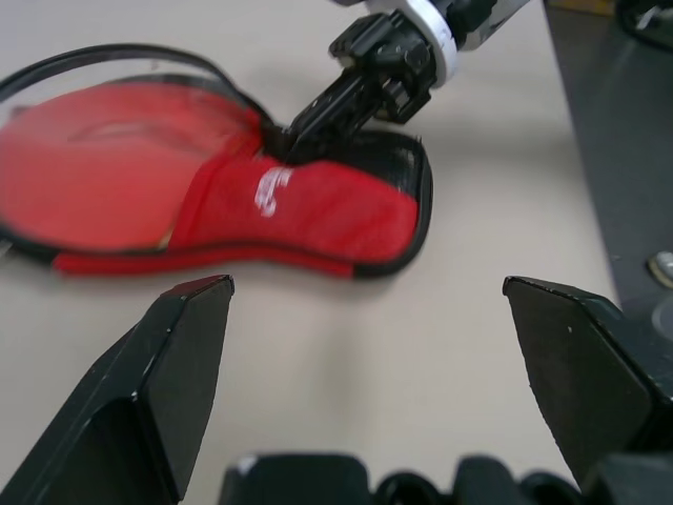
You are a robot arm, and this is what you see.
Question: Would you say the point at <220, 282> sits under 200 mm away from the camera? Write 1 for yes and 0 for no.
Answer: 1

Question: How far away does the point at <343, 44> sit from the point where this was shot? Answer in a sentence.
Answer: The camera is 233 mm from the point at <343, 44>.

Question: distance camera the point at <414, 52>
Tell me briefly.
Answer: Roughly 224 mm.

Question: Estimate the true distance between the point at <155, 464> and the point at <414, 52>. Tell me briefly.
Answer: About 227 mm, straight-line.

